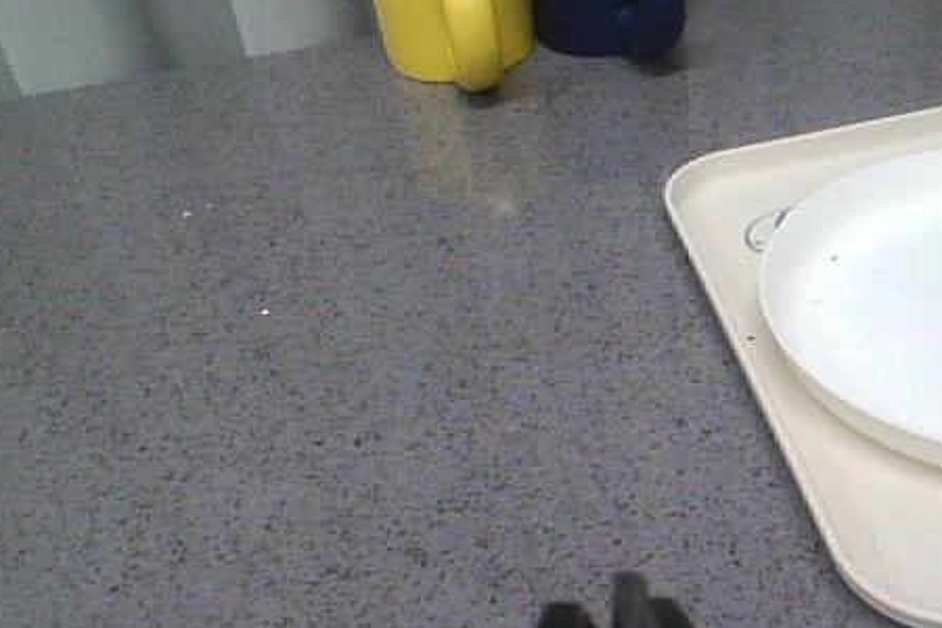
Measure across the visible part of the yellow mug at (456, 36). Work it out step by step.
Physical size ≈ 8.4 cm
Opposite edges: (382, 36), (532, 36)
Size in pixels = 532 - 382 = 150 px
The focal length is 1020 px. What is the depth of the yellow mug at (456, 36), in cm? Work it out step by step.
Distance = focal length · physical size / size in pixels = 1020 · 8.4 / 150 = 57.1 cm
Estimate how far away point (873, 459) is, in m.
0.33
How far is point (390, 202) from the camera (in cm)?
48.2
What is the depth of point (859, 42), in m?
0.56
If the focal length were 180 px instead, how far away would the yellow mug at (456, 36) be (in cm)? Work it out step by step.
Distance = focal length · physical size / size in pixels = 180 · 8.4 / 150 = 10.1 cm
